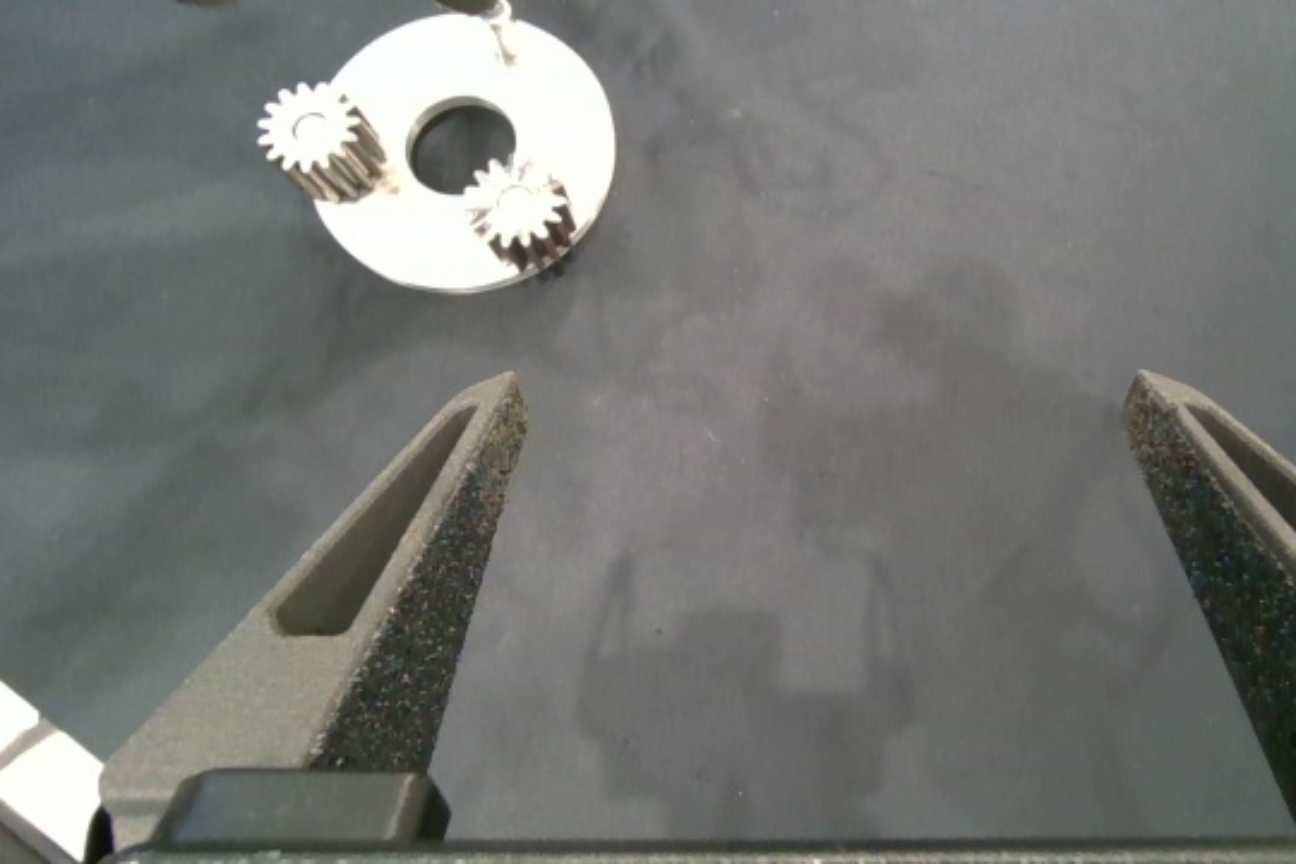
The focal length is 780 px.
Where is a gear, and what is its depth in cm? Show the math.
Location: (318, 140)
Opposite edges: (290, 178), (354, 107)
Apparent size = sqrt((354 - 290)**2 + (178 - 107)**2) = 96 px
Real size ~ 4.1 cm
Distance from the camera = focal length * real size / apparent size = 780 * 4.1 / 96 = 33.3 cm
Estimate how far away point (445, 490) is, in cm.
9.6
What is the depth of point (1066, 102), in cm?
37.7
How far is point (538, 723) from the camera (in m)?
0.312
